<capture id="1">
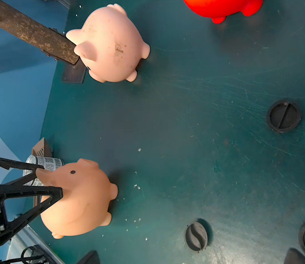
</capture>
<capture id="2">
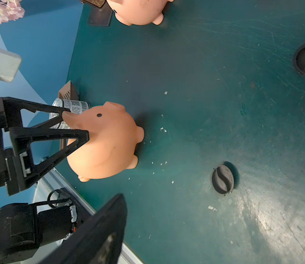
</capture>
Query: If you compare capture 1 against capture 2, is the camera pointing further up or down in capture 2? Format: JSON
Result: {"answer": "down"}
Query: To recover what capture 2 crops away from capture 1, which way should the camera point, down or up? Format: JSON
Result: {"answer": "up"}
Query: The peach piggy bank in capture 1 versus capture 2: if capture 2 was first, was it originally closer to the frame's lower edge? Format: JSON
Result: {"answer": "no"}
